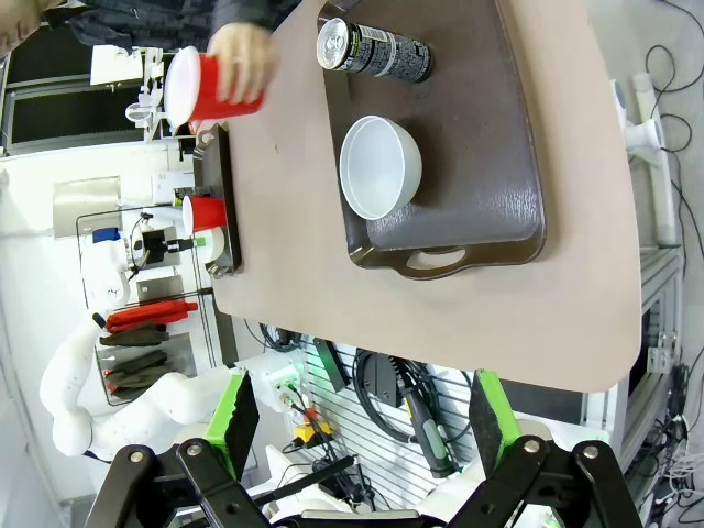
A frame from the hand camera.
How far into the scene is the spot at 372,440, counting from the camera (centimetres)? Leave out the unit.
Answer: 87.2
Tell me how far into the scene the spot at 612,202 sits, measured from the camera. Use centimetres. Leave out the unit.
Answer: 27.2
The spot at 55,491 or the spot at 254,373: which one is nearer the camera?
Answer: spot at 254,373
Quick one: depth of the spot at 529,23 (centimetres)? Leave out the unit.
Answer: 29.3
